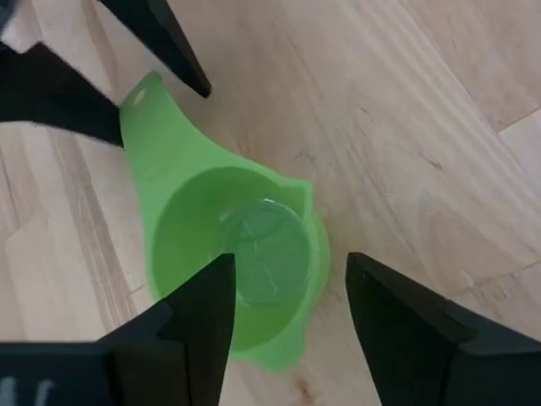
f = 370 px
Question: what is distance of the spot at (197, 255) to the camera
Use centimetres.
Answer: around 15.9 centimetres

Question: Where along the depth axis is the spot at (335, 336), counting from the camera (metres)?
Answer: around 0.150 metres

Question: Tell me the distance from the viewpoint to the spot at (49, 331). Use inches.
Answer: around 8.6 inches

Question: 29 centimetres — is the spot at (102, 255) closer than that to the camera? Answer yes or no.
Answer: yes

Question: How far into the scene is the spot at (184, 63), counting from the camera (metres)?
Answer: around 0.151 metres

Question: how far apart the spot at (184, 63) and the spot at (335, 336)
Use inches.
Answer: around 5.1 inches

